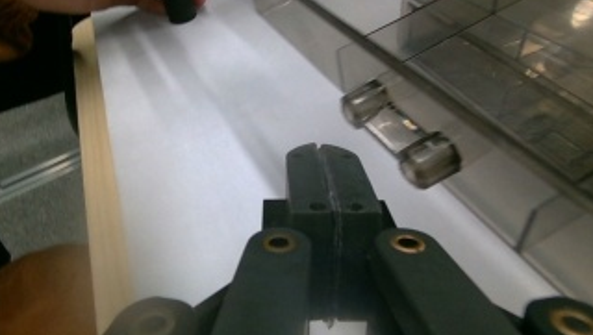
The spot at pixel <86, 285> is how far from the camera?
33.8cm from the camera.
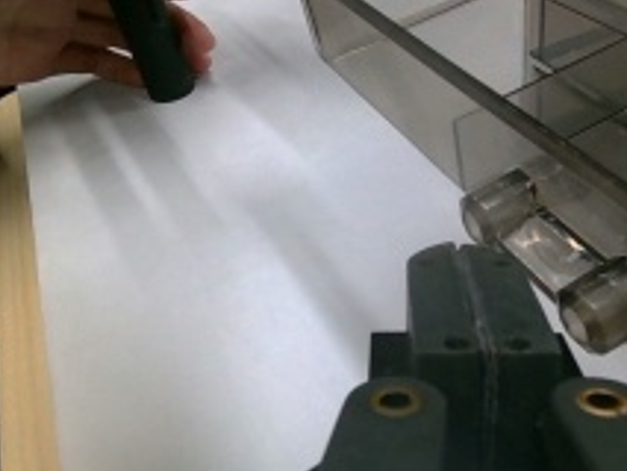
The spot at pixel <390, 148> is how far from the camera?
26.3cm from the camera.
